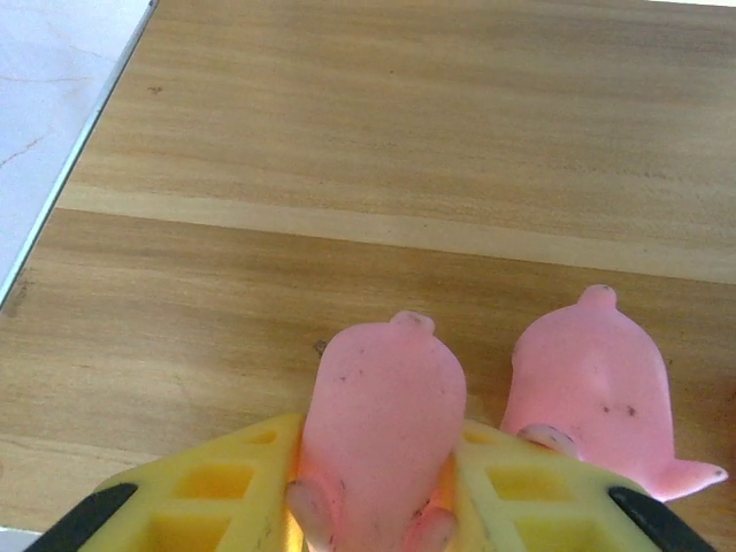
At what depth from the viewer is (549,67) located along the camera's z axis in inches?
6.05

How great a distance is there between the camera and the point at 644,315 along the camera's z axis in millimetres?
115

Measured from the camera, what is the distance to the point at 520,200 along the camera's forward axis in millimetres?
130

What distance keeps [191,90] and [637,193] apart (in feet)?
0.47

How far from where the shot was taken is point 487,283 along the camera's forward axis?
119 mm

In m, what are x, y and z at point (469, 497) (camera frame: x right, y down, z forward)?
(0.014, 0.030, 0.061)

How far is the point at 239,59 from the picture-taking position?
0.15 meters

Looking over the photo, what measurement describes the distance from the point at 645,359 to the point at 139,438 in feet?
0.35

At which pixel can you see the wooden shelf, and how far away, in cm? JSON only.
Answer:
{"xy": [345, 138], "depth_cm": 14.0}

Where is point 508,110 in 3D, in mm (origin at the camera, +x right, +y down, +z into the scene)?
(46, -53, 145)

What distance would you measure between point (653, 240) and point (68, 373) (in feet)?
0.51

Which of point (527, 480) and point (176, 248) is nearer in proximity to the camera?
point (527, 480)

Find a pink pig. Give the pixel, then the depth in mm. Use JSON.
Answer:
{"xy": [384, 420], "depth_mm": 78}

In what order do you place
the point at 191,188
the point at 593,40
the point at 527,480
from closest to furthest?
1. the point at 527,480
2. the point at 191,188
3. the point at 593,40

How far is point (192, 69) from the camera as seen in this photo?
0.15 m

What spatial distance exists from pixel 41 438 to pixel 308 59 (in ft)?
0.44

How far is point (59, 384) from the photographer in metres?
0.11

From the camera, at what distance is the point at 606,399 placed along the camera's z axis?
82 mm

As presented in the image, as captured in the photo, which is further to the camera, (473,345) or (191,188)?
(191,188)
